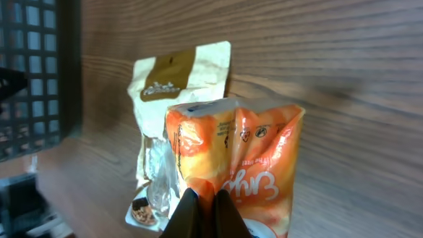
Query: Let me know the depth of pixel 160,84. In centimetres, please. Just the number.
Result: 27.1
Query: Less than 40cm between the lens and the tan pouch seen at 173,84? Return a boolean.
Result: true
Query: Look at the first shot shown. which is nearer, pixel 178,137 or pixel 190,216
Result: pixel 190,216
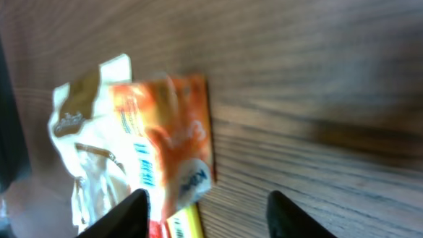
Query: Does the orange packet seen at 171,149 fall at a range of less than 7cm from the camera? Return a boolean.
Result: false
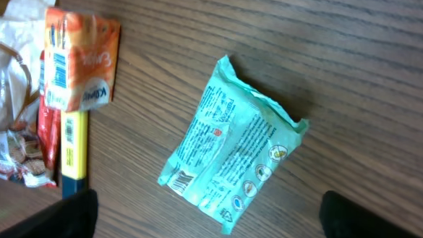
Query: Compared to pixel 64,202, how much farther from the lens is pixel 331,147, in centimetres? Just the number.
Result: 9.6
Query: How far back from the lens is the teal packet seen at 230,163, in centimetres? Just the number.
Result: 17.5
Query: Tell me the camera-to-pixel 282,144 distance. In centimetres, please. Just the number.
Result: 15.1
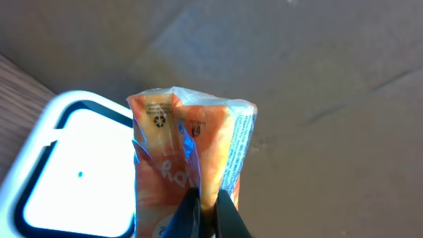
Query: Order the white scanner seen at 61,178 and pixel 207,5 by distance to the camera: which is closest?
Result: white scanner seen at 61,178
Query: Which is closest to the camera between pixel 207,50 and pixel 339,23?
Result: pixel 339,23
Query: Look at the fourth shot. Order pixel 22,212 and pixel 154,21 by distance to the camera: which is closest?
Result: pixel 22,212
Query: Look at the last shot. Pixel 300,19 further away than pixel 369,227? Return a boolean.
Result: false
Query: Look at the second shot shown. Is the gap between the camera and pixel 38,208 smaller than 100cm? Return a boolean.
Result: true
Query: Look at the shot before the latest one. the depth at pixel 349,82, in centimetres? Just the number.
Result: 16.0
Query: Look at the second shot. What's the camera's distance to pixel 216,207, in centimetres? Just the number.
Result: 16.3
